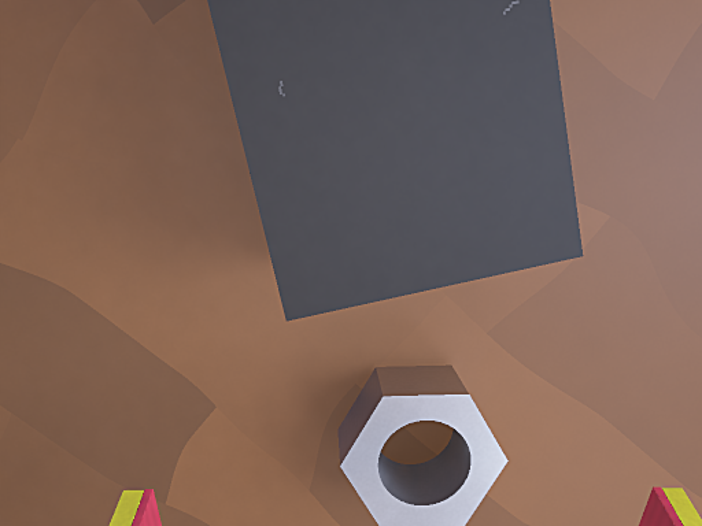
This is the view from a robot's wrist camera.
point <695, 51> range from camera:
5.1 inches
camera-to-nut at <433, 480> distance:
5.4 inches
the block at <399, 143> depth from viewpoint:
3.3 inches
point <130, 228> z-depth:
5.1 inches
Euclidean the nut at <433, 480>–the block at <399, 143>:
3.5 inches
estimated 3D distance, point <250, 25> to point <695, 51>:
4.1 inches
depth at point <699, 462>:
5.9 inches
